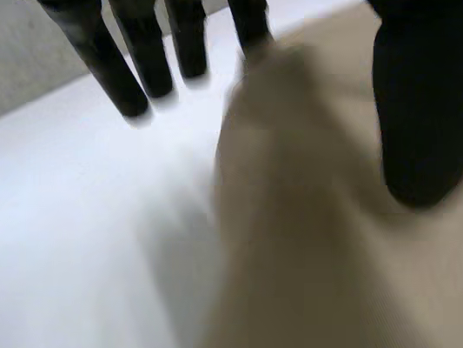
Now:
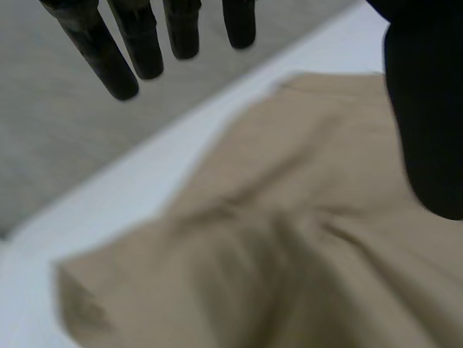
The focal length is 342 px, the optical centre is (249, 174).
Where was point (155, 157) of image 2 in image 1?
[62, 106]
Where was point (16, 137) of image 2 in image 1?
out of view
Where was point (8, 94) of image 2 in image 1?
out of view
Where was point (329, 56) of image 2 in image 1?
[282, 7]
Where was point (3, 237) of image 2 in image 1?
out of view
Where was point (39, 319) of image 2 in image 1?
out of view
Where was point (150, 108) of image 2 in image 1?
[61, 45]
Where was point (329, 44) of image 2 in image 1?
out of view
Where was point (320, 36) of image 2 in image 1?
out of view
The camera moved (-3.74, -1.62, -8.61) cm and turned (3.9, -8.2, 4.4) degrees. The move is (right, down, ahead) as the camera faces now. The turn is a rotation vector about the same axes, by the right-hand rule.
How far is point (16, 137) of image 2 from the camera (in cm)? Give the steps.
In image 1: out of view, so can't triangulate
Estimated depth ≈ 61.1 cm
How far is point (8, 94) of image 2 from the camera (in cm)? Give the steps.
In image 1: out of view, so can't triangulate
Estimated depth ≈ 57.9 cm
